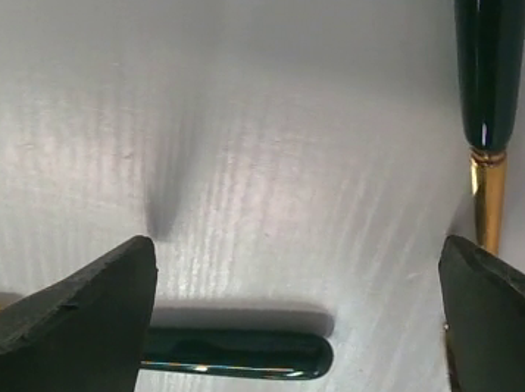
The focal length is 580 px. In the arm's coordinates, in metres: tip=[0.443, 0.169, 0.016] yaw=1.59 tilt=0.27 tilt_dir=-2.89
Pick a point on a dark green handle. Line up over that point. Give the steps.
Dark green handle: pixel (221, 353)
Where the gripper would land: (296, 238)
Error right in the image ≈ -0.022 m
Error up in the image ≈ -0.042 m
Image right, in the arm's axes = (cos(yaw), sin(yaw)) = (cos(1.59), sin(1.59)) = (-0.019, 1.000)
Image up, in the arm's axes = (-sin(yaw), cos(yaw)) = (-1.000, -0.019)
Move = error right × image right + error up × image up = -0.022 × (-0.019, 1.000) + (-0.042) × (-1.000, -0.019) = (0.042, -0.021) m
Goal = tip + move = (0.443, 0.169) + (0.042, -0.021) = (0.485, 0.148) m
Length of the move = √(0.042² + (-0.021)²) = 0.047 m
Lined up before moving (within 0.02 m)? 0.047 ≥ 0.02, so no
